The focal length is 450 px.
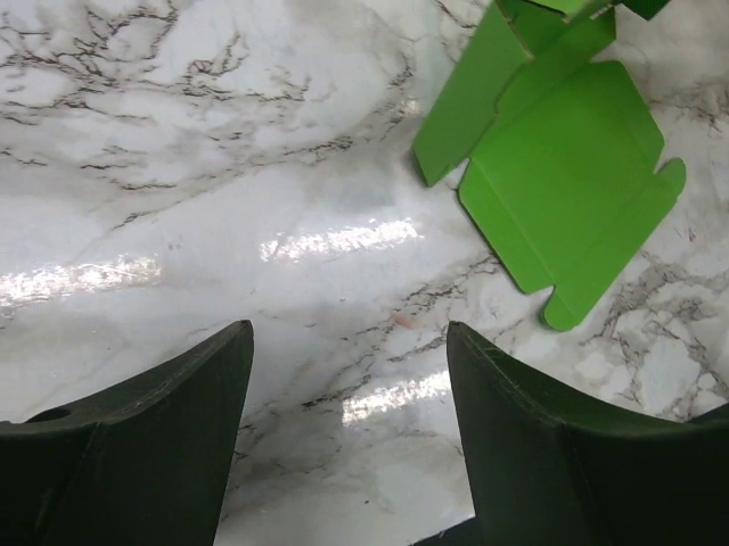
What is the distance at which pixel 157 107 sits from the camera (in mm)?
163

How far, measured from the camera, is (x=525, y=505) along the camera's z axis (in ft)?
0.258

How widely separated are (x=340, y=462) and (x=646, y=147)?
26.1 cm

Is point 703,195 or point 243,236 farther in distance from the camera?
point 703,195

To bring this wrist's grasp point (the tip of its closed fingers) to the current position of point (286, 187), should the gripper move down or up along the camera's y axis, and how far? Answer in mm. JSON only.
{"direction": "up", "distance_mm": 56}

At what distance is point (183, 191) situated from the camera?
16.3 centimetres

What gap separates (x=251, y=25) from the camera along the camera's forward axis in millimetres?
182

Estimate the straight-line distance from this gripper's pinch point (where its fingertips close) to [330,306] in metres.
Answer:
0.034

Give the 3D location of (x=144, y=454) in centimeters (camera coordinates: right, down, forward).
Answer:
(-4.0, 3.1, 7.9)

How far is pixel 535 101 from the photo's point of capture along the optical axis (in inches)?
9.48

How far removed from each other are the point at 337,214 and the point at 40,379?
0.388ft

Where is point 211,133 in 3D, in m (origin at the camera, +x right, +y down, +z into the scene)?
(-0.060, -0.055, 0.170)

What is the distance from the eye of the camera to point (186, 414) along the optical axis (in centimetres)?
9.7

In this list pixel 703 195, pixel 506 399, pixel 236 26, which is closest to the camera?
pixel 506 399

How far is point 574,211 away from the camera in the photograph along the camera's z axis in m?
0.242

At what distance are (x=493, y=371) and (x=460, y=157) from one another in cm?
9.4

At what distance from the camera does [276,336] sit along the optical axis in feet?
0.560

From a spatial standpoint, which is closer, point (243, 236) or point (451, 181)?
point (243, 236)

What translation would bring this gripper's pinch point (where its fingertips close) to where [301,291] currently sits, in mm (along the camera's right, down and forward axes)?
(-20, -13, 28)

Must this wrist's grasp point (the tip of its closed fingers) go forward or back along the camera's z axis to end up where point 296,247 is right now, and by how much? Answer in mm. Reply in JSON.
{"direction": "forward", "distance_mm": 29}

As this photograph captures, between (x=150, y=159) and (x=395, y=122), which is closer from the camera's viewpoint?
(x=150, y=159)

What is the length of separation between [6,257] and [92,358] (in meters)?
0.041

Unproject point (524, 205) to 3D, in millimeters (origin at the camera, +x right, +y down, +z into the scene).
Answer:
(80, -37, 228)

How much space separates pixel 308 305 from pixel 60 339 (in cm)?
8.3

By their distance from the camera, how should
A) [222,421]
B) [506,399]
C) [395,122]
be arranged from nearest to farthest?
[506,399] < [222,421] < [395,122]

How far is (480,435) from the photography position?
110mm

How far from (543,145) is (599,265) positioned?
0.239ft
